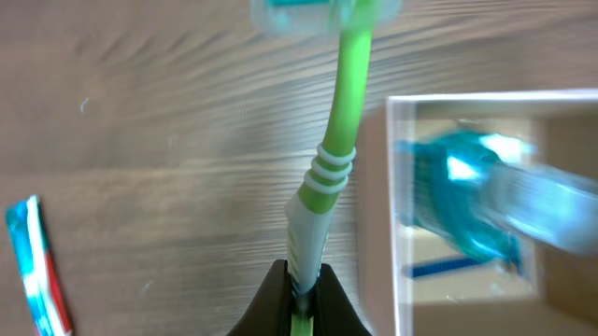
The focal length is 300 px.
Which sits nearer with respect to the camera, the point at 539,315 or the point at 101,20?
the point at 539,315

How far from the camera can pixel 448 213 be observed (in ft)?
0.547

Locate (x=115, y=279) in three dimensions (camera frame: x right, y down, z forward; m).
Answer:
(-0.174, 0.105, 0.284)

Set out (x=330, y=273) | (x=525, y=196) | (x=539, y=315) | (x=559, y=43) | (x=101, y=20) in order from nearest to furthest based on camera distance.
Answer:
(x=330, y=273) < (x=525, y=196) < (x=539, y=315) < (x=101, y=20) < (x=559, y=43)

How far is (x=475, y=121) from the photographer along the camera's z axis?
0.985 ft

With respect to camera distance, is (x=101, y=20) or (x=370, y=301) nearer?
(x=370, y=301)

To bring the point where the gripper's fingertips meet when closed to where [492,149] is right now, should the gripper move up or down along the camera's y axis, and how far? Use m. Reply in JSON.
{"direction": "up", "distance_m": 0.044}

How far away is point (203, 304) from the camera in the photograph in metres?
0.288

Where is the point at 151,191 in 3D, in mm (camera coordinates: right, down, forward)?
(-140, 22, 286)

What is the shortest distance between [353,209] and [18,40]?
35.2 cm

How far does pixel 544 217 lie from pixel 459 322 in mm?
187

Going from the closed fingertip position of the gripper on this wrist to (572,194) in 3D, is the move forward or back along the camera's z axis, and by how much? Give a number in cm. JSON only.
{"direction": "forward", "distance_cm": 2.8}

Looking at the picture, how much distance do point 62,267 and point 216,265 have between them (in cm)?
14.3

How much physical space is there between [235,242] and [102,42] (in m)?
0.227

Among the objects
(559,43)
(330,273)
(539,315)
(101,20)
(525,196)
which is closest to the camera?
(330,273)

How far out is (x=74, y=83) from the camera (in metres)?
0.282

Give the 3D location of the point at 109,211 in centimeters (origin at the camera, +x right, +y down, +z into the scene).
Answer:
(-17.9, 4.0, 28.4)

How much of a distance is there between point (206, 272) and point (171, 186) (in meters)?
0.088

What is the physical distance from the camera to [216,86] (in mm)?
289

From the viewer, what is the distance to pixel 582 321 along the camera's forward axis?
251mm

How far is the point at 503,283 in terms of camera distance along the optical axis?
0.302m

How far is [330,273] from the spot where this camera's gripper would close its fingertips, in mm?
16

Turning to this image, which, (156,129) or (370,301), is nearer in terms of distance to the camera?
(370,301)

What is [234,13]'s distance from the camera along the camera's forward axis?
0.950 ft

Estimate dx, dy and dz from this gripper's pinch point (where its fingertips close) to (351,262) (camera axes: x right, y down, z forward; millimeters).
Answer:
(51, 58, 201)

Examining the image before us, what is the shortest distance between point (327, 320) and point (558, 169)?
320 mm

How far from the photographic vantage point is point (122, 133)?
0.284m
